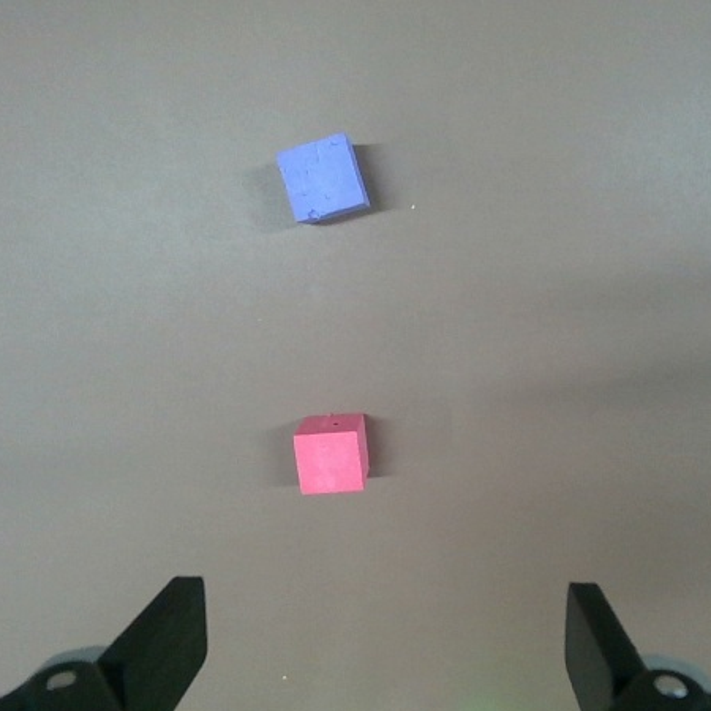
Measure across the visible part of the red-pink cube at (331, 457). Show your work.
True span ≈ 7.4 cm
Edges: (328, 416), (334, 493)
Span in the image = √((334 − 328)² + (493 − 416)²) = 77 px
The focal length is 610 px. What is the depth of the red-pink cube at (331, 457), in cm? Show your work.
Depth = focal length × true span / span in the image = 610 × 7.4 / 77 = 58.6 cm
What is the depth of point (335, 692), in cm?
69.3
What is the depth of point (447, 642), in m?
0.678
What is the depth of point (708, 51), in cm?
54.4
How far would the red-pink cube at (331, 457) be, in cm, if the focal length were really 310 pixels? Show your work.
Depth = focal length × true span / span in the image = 310 × 7.4 / 77 = 29.8 cm
